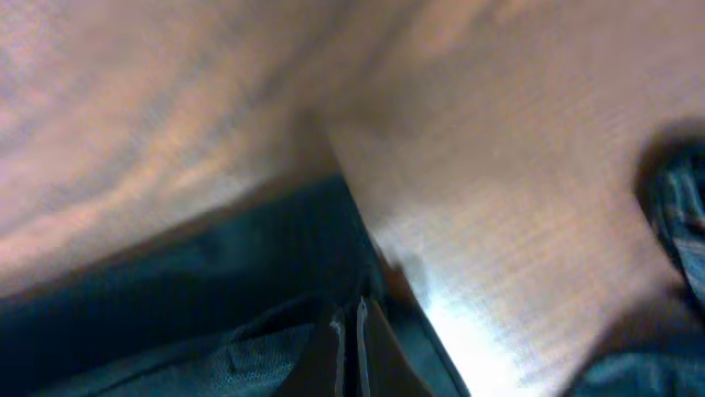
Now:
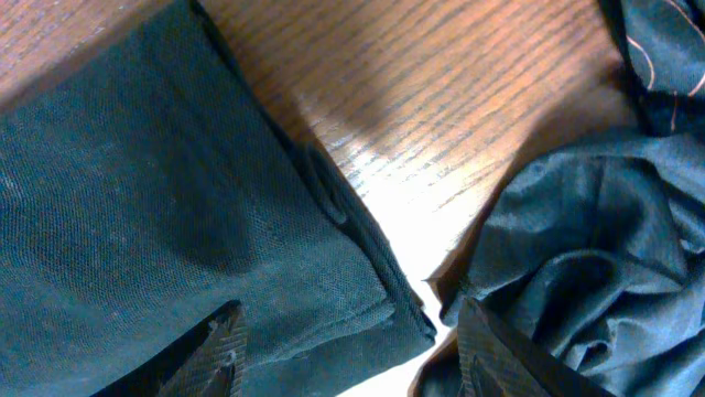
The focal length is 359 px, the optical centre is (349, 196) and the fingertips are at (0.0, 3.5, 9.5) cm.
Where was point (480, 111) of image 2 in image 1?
[561, 308]
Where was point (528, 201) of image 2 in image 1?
[605, 388]
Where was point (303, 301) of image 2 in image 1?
out of view
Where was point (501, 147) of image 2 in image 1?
[579, 338]
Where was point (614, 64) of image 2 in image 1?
[675, 282]
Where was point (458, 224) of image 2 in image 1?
out of view
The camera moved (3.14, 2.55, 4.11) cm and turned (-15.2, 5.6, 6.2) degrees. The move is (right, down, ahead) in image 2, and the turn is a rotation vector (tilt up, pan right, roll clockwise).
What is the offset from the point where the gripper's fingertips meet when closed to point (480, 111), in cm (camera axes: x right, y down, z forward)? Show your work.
In image 1: (561, 308)
Lens distortion: small
Without the rotation = (561, 308) rotated by (15.2, -5.6, -6.2) degrees = (514, 187)
Shift in y = 187 − 111 = 76 px
Pixels from centre = 187 − 196 = -9 px
Depth = (focal length × move down − pixels from centre × move ahead) / shift = (359 × 2.55 − (-9) × 4.11) / 76 = (915.45 − (-36.99)) / 76 = 952.44 / 76 = 12.5 cm
Right of the camera = (x − centre x) × depth / focal length = (480 − 349) × 12.5 / 359 = 4.6 cm
Down from the camera = (y − centre y) × depth / focal length = (111 − 196) × 12.5 / 359 = -3.0 cm
Offset = (right, down, depth) − fingertips = (4.6, -3.0, 12.5) − (0.0, 3.5, 9.5) = (4.6, -6.5, 3.0) cm
Between the fingers? no
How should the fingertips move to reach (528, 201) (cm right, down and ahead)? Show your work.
In image 1: (605, 388)
Lens distortion: small
Without the rotation = (605, 388) rotated by (15.2, -5.6, -6.2) degrees = (548, 249)
Shift in y = 249 − 201 = 48 px
Pixels from centre = 249 − 196 = 53 px
Depth = (focal length × move down − pixels from centre × move ahead) / shift = (359 × 2.55 − 53 × 4.11) / 48 = (915.45 − 217.83) / 48 = 697.62 / 48 = 14.5 cm
Right of the camera = (x − centre x) × depth / focal length = (528 − 349) × 14.5 / 359 = 7.2 cm
Down from the camera = (y − centre y) × depth / focal length = (201 − 196) × 14.5 / 359 = 0.2 cm
Offset = (right, down, depth) − fingertips = (7.2, 0.2, 14.5) − (0.0, 3.5, 9.5) = (7.2, -3.3, 5.0) cm
Between the fingers? no
